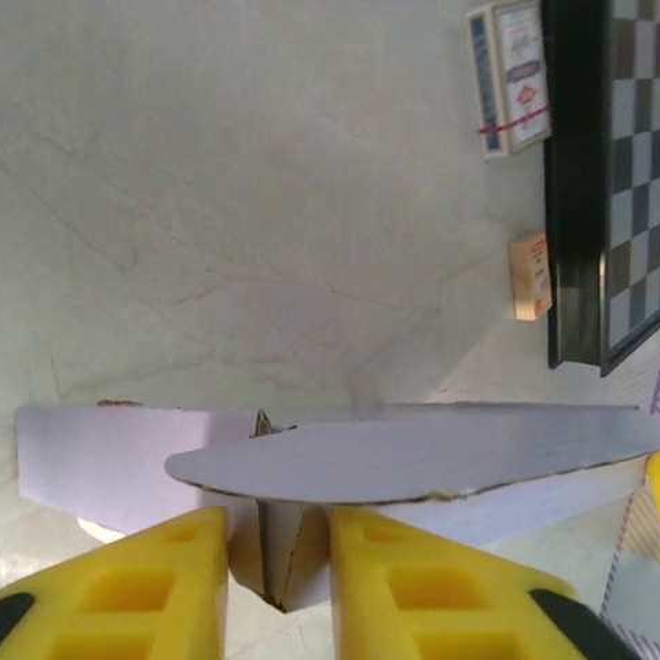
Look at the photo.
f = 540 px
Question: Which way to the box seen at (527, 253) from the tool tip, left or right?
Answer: From what I can see, right.

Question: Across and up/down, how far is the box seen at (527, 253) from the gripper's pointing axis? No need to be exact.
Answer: Move 7 in right and 2 in down.

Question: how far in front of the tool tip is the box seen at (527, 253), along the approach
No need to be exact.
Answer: 12 in more.

